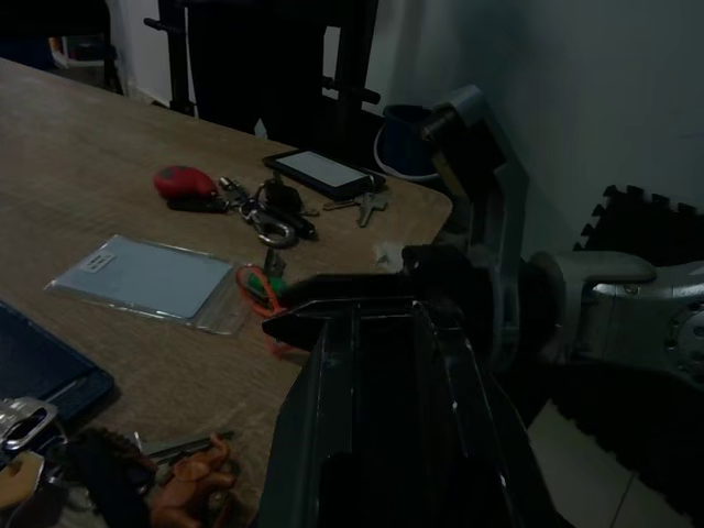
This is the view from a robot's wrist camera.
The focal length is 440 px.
Query: does the camera sit more than 800 millimetres from the spot at (234, 197)
True or false?
Result: False.
Query: does the spot at (501, 199) exceed 400 millimetres in distance from the camera
True or false?
Result: False.
Query: What's the depth of the spot at (341, 437) in this frame? No need to be exact. Answer in a sentence.
Result: It's about 65 millimetres away.
Query: Is the spot at (234, 447) located more distant from the camera compared to the spot at (488, 428)? True or false?
Result: True.
Query: Compute the depth of the spot at (353, 330) in camera coordinates. No need to be exact. Answer in a sentence.
Result: That's 89 millimetres.
Query: Report the point-to-point distance between the spot at (501, 199) and the spot at (341, 437). No need to be exact. Tell me briefly.
Result: roughly 151 millimetres
Query: Determine whether the spot at (18, 461) is located at a distance greater than 71 millimetres from the camera. True or false?
Result: True.
